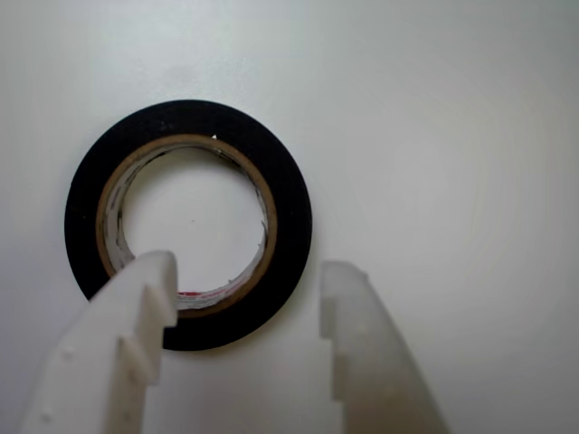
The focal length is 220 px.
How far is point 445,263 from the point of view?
5.77 inches

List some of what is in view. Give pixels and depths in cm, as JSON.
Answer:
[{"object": "black tape roll", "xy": [285, 193], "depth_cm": 12.8}]

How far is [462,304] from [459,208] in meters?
0.065

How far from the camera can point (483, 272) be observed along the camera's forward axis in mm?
148

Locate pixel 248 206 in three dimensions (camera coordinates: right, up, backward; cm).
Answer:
(-2.2, 0.6, -14.1)

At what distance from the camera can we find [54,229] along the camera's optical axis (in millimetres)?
134

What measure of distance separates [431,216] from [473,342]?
0.093 meters

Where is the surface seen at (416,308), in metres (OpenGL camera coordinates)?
(0.088, -0.061, -0.147)

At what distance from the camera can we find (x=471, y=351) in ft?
0.495

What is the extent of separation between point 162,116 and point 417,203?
16.1 cm

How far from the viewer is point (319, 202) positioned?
0.459 ft

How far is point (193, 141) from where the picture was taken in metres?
0.125

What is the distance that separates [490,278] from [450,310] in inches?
1.37

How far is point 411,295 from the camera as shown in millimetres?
147

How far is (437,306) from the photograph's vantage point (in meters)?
0.148
